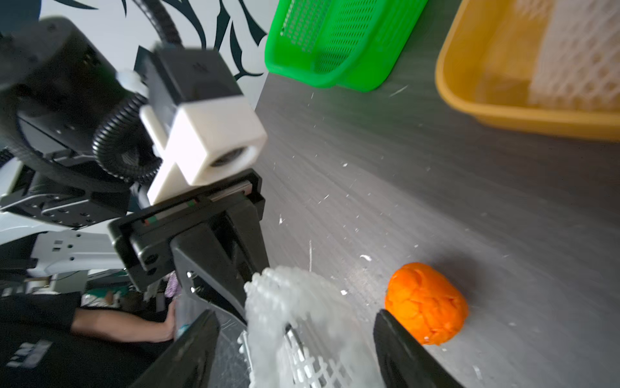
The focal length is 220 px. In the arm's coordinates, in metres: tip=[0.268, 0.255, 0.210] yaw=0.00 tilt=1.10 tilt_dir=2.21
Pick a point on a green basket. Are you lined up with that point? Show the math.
Green basket: at (334, 42)
Going straight down, the gripper lands at: (425, 301)
Offset right in the picture ≈ -0.103 m
Offset up in the picture ≈ 0.403 m
Picture right, in the arm's axes = (cos(yaw), sin(yaw)) = (cos(0.00), sin(0.00)) = (1.000, 0.000)
Picture up, in the arm's axes = (-sin(yaw), cos(yaw)) = (0.000, 1.000)
Move = offset right * picture right + offset up * picture up = -0.103 * (1.000, 0.000) + 0.403 * (0.000, 1.000) = (-0.103, 0.403) m
Target = tip + move = (0.268, 0.255) + (-0.103, 0.403) = (0.165, 0.658) m
Length of the move = sqrt((-0.103)^2 + 0.403^2) = 0.416 m
Lined up (within 0.02 m)? 0.416 >= 0.02, so no
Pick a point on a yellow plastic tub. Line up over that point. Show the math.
Yellow plastic tub: at (489, 51)
Going straight down, the gripper lands at: (425, 301)
Offset right in the picture ≈ 0.081 m
Offset up in the picture ≈ 0.214 m
Picture right, in the arm's axes = (cos(yaw), sin(yaw)) = (cos(0.00), sin(0.00)) = (1.000, 0.000)
Picture up, in the arm's axes = (-sin(yaw), cos(yaw)) = (0.000, 1.000)
Move = offset right * picture right + offset up * picture up = 0.081 * (1.000, 0.000) + 0.214 * (0.000, 1.000) = (0.081, 0.214) m
Target = tip + move = (0.268, 0.255) + (0.081, 0.214) = (0.349, 0.469) m
Length of the move = sqrt(0.081^2 + 0.214^2) = 0.229 m
Lined up already (within 0.02 m)? 0.229 >= 0.02, so no
